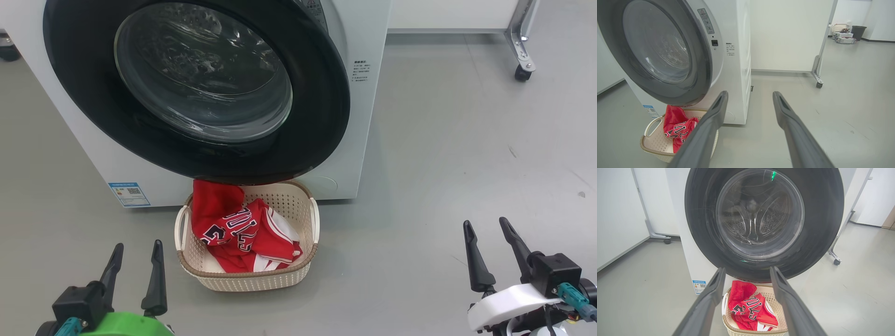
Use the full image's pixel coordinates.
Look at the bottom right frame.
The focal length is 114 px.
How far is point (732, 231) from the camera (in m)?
0.466
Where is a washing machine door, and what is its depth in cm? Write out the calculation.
Position in the image: (820, 214)
Edge pixels: (688, 225), (840, 225)
Apparent size = 840 - 688 = 152 px
Real size ≈ 46.3 cm
Distance = focal length × real size / apparent size = 114 × 46.3 / 152 = 34.7 cm
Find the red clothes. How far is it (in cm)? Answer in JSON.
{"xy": [748, 310], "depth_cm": 46.8}
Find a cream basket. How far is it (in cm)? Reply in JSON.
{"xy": [770, 294], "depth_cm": 57.5}
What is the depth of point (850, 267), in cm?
102.3
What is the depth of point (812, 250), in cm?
36.4
